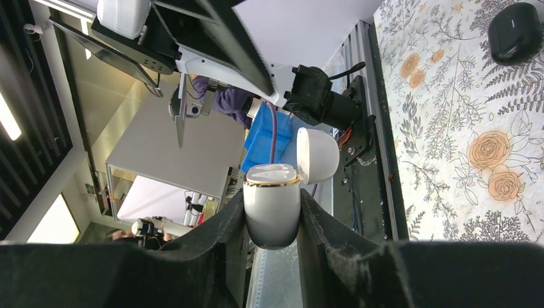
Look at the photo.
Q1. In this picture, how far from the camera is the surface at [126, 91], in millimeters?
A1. 3340 millimeters.

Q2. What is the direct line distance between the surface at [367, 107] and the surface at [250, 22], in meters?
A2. 0.418 meters.

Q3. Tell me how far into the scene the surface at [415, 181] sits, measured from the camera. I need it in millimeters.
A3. 345 millimeters.

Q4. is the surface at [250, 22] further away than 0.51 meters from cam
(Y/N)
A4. Y.

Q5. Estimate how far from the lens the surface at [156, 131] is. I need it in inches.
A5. 96.8 inches.

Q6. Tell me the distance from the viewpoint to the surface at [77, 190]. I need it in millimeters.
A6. 4270 millimeters.

